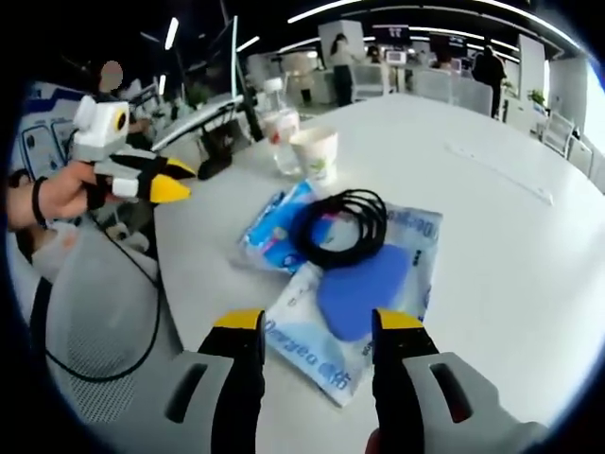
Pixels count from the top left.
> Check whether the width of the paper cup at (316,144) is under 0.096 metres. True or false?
true
